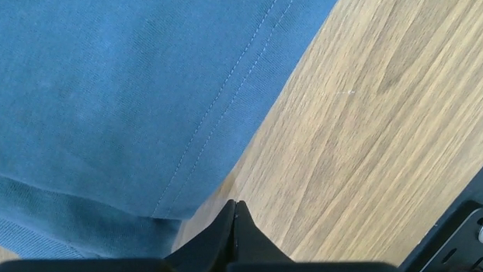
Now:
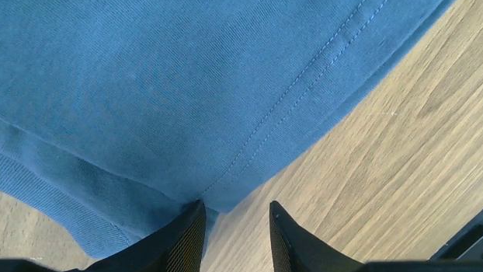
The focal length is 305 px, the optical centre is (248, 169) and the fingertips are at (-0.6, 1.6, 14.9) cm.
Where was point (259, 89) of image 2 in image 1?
[194, 86]
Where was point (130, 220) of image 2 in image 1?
[76, 236]
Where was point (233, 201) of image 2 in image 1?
[192, 206]
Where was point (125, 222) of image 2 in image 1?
[72, 239]
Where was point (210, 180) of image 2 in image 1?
[158, 187]
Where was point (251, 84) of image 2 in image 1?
[184, 81]
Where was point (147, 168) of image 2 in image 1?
[85, 180]
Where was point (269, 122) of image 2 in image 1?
[210, 118]
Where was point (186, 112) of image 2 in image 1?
[117, 117]
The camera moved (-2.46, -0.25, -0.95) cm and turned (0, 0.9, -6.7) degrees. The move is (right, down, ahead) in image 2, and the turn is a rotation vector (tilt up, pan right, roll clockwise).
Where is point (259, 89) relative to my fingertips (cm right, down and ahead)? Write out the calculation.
Same point in image 1: (194, 86)
Lens distortion: small
With the camera's turn undone = (194, 86) rotated by (0, -0.9, 6.7) degrees = (199, 80)
Parallax in x = 199 - 259 = -60 px
Pixels from centre = 199 - 248 = -49 px
Depth = (focal length * move right - pixels from centre * move ahead) / parallax = (305 * (-2.46) - (-49) * (-0.95)) / (-60) = (-750.3 - 46.55) / (-60) = -796.85 / (-60) = 13.3 cm
Right of the camera = (x - centre x) * depth / focal length = (259 - 248) * 13.3 / 305 = 0.5 cm
Down from the camera = (y - centre y) * depth / focal length = (89 - 169) * 13.3 / 305 = -3.5 cm
Offset = (right, down, depth) - fingertips = (0.5, -3.5, 13.3) - (-0.6, 1.6, 14.9) = (1.1, -5.1, -1.6) cm
Would closing now pinch that exact spot? no
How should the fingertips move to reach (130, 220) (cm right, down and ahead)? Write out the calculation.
Same point in image 1: (76, 236)
Lens distortion: small
With the camera's turn undone = (76, 236) rotated by (0, -0.9, 6.7) degrees = (63, 216)
Parallax in x = 63 - 130 = -67 px
Pixels from centre = 63 - 248 = -185 px
Depth = (focal length * move right - pixels from centre * move ahead) / parallax = (305 * (-2.46) - (-185) * (-0.95)) / (-67) = (-750.3 - 175.75) / (-67) = -926.05 / (-67) = 13.8 cm
Right of the camera = (x - centre x) * depth / focal length = (130 - 248) * 13.8 / 305 = -5.3 cm
Down from the camera = (y - centre y) * depth / focal length = (220 - 169) * 13.8 / 305 = 2.3 cm
Offset = (right, down, depth) - fingertips = (-5.3, 2.3, 13.8) - (-0.6, 1.6, 14.9) = (-4.7, 0.7, -1.1) cm
Would closing now pinch that exact spot? maybe
